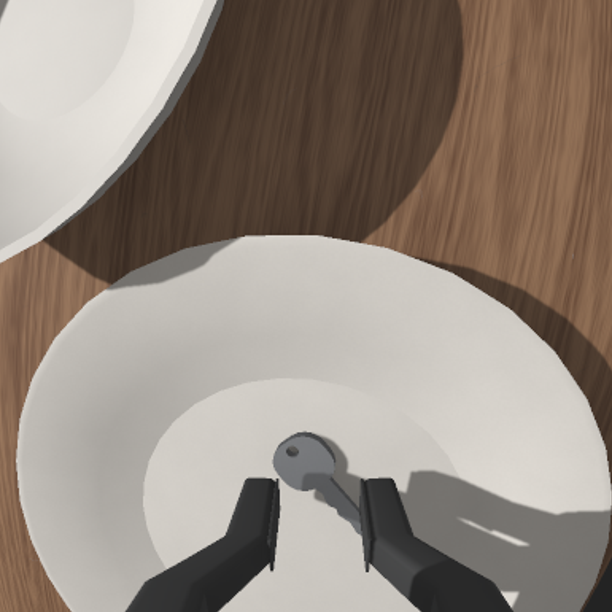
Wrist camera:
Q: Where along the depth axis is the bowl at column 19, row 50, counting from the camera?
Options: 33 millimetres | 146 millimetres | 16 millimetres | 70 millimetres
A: 146 millimetres
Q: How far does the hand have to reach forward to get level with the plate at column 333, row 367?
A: 16 millimetres
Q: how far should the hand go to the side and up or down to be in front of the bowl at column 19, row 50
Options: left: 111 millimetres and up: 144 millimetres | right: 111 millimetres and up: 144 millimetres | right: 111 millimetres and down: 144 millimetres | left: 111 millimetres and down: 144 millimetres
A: left: 111 millimetres and up: 144 millimetres
